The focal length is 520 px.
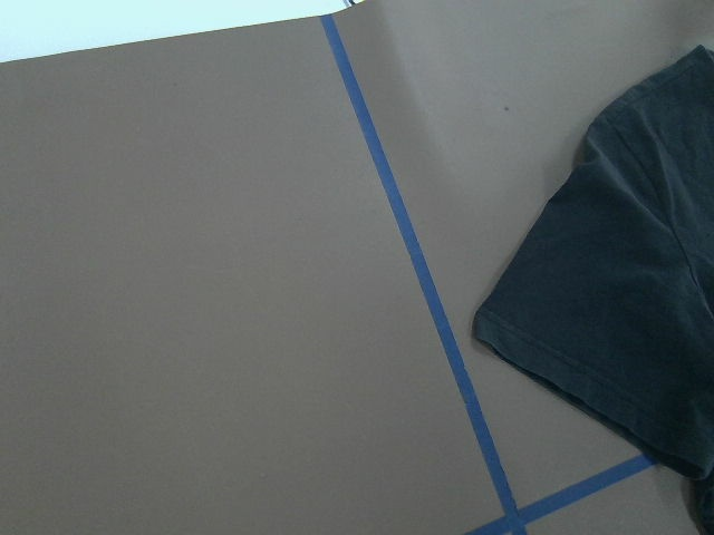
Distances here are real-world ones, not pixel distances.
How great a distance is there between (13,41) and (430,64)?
31.2cm

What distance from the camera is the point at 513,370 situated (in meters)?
0.364

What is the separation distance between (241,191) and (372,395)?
0.168 meters

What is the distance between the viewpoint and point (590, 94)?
448mm

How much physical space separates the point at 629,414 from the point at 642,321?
70mm

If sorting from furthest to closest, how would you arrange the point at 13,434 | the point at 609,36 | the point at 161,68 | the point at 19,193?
the point at 609,36, the point at 161,68, the point at 19,193, the point at 13,434

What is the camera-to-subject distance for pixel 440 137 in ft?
1.338

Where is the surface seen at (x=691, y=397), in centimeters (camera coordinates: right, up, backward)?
(24.2, -9.2, -37.5)

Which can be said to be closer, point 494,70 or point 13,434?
point 13,434

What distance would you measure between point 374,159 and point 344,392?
0.173m

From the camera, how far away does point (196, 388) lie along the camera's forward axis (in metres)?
0.323

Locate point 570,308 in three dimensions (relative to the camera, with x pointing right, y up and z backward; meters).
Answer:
(0.157, -0.028, -0.382)

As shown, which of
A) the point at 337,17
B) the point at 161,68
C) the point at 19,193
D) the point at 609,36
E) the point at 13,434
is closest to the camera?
the point at 13,434

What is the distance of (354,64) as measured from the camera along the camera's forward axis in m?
0.413

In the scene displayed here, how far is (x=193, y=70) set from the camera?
387 millimetres

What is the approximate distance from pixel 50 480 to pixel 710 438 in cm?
43.1

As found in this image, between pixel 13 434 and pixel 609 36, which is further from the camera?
pixel 609 36

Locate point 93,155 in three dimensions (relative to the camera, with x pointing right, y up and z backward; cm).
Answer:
(-18.1, 7.9, -35.5)

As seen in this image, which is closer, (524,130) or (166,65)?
(166,65)

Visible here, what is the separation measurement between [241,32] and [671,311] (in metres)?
0.392

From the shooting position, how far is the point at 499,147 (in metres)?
0.416

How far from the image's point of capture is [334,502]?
0.318 meters

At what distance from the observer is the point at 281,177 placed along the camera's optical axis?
0.375 meters
